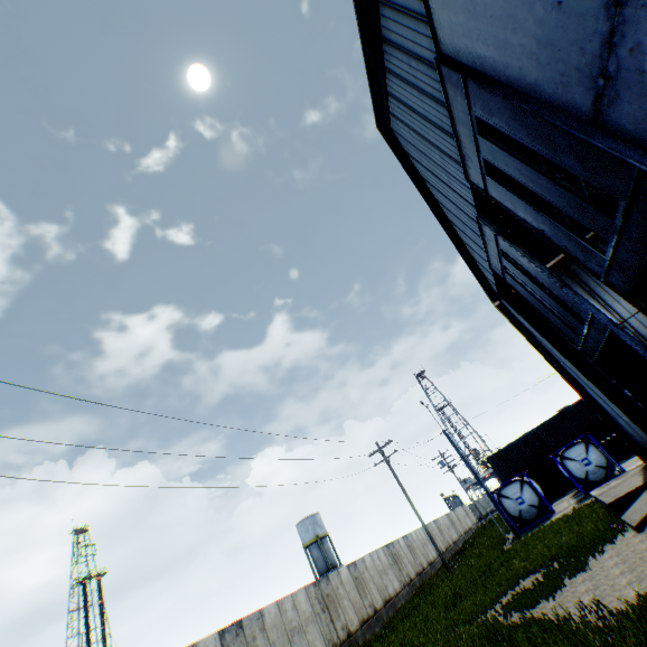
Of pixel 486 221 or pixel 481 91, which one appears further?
pixel 486 221

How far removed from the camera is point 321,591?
62.6 feet

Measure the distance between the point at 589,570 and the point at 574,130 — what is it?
12.4 meters

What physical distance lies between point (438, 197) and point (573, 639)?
16544 mm

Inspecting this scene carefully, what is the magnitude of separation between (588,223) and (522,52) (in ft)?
13.1

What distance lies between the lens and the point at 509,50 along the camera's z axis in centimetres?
681

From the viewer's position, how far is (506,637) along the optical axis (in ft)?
28.9

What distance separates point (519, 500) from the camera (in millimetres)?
25810

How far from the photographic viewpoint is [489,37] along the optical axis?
7.01 metres

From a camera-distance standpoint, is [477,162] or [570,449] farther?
[570,449]

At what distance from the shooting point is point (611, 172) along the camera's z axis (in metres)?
6.57

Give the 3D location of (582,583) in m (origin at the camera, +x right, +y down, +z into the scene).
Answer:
(7.40, 7.42, 10.25)

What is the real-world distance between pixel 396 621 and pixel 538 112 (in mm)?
23502

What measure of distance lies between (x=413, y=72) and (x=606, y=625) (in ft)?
46.1

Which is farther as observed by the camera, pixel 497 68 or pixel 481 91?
pixel 481 91

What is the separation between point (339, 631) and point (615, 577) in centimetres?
1438

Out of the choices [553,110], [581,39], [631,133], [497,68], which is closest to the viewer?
[581,39]

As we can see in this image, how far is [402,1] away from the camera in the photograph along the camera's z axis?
8664 mm

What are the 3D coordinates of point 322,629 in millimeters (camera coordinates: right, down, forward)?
(-26, 14974, 17447)

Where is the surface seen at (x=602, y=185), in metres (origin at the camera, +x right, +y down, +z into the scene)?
(5.41, -2.68, 7.00)

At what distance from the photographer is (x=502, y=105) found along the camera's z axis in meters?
7.93

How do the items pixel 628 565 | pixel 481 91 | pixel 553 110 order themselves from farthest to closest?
pixel 628 565
pixel 481 91
pixel 553 110

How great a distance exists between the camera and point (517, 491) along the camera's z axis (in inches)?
1026
